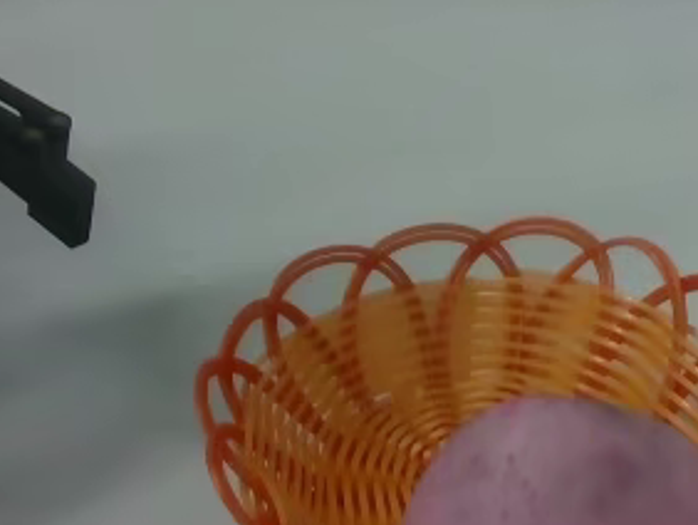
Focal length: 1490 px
basket pixel - 345,375
pixel 694,102 to pixel 50,16 straight line - 35.0 centimeters.
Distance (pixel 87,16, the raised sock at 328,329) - Not in frame.
camera depth of pixel 194,85 - 64.1 centimeters.
